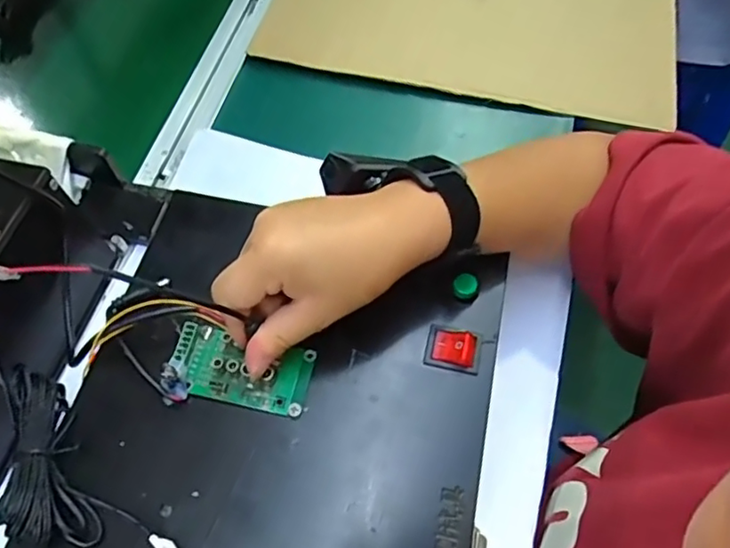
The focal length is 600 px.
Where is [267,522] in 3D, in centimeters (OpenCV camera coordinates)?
(-5.0, 12.7, 30.5)

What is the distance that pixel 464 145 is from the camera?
0.556 metres

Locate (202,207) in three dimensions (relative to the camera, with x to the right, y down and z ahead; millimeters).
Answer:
(-111, -45, 406)

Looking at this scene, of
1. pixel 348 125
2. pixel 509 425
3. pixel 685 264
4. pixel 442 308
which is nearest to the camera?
pixel 685 264

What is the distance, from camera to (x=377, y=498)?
0.308 meters

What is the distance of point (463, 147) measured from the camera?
557 mm

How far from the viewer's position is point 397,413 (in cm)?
33.0

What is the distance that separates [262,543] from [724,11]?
0.837 m

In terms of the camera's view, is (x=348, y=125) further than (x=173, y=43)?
No

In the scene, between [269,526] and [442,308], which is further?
[442,308]

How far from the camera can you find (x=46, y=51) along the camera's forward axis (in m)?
1.036

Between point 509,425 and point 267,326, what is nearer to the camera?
point 267,326

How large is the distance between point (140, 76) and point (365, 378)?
3.120 ft

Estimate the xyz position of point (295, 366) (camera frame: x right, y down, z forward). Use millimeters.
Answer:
(-40, 53, 343)

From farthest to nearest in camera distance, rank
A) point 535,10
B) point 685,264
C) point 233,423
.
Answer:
1. point 535,10
2. point 233,423
3. point 685,264

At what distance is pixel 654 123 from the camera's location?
43.61 inches

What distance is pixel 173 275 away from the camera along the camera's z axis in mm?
380

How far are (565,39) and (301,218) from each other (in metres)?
0.714

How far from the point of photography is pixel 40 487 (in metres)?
0.301

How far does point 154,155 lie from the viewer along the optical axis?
1.642ft

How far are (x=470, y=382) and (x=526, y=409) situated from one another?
0.294ft

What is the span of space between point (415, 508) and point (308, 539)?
2.23 inches
